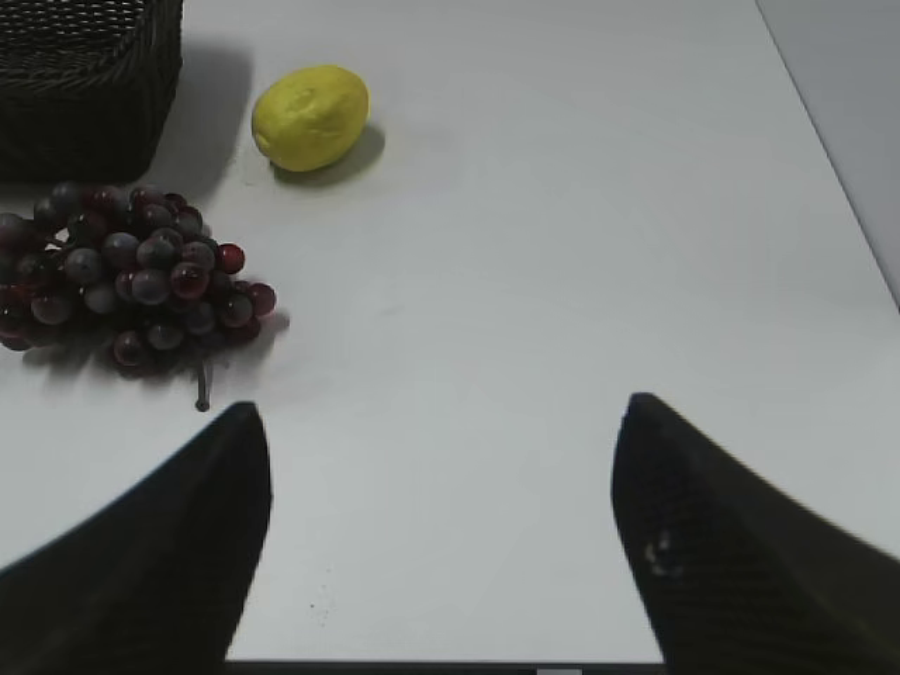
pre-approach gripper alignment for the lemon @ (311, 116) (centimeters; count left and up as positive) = +7.7, +0.6
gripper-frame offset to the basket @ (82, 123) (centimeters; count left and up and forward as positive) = +20.0, +0.8, +30.9
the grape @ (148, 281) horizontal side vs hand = left
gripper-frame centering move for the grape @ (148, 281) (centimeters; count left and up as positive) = +13.5, -4.8
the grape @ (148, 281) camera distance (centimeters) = 32.4
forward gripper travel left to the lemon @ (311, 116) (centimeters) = 34.5
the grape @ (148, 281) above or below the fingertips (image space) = above
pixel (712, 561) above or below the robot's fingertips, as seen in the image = below
